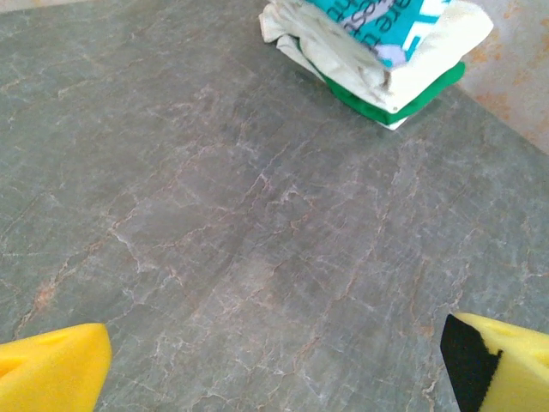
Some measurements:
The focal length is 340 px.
Query: how far to the green shirt at (420, 102) from the fingertips
Result: ~38.5 centimeters
Query: How far is the white shirt at (377, 69) displaced vertically from the end effector's aim, in the end effector frame?
Result: Up by 4.9 centimeters
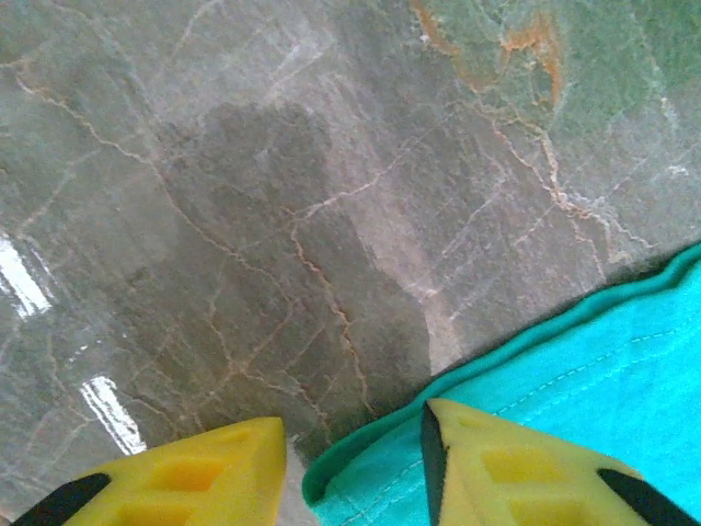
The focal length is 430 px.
Query: how far to the teal t-shirt at (570, 416) from the fingertips
Result: ~5.7 centimeters
